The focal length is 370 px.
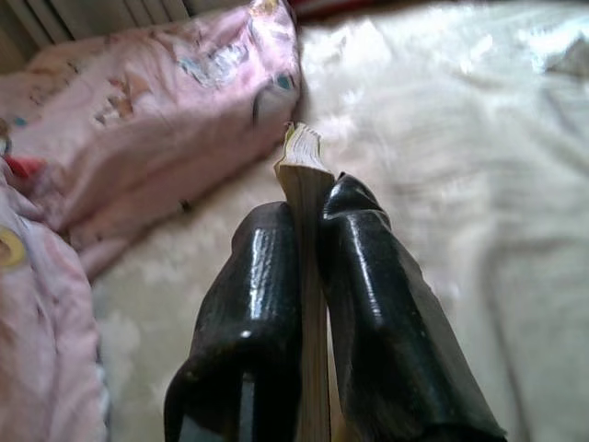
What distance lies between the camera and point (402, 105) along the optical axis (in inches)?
21.11

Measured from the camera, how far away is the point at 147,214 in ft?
1.531

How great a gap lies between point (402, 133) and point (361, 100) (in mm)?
122

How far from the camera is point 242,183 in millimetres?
496

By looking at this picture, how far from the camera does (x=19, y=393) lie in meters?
0.285

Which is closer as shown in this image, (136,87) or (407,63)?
(407,63)

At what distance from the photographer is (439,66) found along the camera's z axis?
590mm

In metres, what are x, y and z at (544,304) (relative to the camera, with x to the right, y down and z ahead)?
(0.196, 0.069, 0.282)

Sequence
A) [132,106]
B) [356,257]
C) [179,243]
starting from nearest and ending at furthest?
[356,257] < [179,243] < [132,106]

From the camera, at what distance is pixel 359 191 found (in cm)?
8.7

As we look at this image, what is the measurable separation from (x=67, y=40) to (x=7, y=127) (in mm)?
625

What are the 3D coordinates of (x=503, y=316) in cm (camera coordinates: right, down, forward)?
(16.5, 7.8, 28.3)

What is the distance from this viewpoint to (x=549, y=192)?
0.357 metres

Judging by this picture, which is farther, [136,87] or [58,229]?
[136,87]

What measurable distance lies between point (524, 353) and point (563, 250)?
10.8 cm

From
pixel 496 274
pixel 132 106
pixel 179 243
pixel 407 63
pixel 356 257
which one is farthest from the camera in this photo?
pixel 132 106

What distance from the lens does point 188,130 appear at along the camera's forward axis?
47.8 cm

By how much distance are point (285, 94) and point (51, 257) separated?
14.89 inches

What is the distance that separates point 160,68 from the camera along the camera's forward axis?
847mm

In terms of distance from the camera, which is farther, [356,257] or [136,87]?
[136,87]

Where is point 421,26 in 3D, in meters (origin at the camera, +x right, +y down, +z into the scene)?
(0.252, -0.374, 0.710)

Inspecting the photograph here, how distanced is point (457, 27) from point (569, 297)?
57.5 cm

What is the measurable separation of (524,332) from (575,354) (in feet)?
0.105
